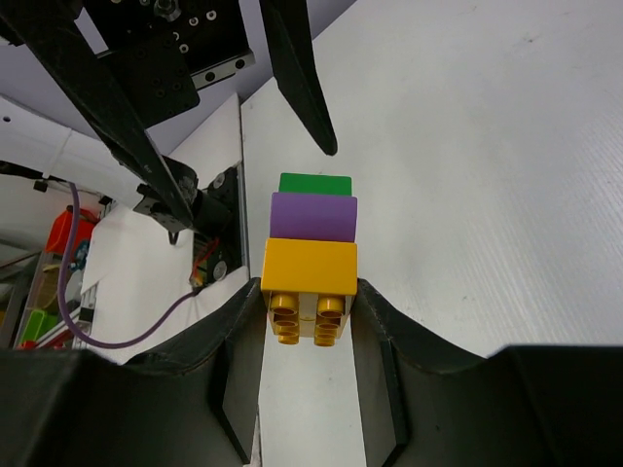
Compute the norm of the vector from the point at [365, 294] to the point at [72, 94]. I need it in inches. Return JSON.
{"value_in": 5.8}

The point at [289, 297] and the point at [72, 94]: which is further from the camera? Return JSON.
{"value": "point at [72, 94]"}

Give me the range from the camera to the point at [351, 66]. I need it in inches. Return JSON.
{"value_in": 21.6}

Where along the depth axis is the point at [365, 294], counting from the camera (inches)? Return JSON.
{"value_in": 4.7}

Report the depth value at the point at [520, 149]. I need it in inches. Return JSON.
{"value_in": 13.5}

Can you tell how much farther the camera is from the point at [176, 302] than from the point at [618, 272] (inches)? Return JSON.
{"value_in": 14.2}

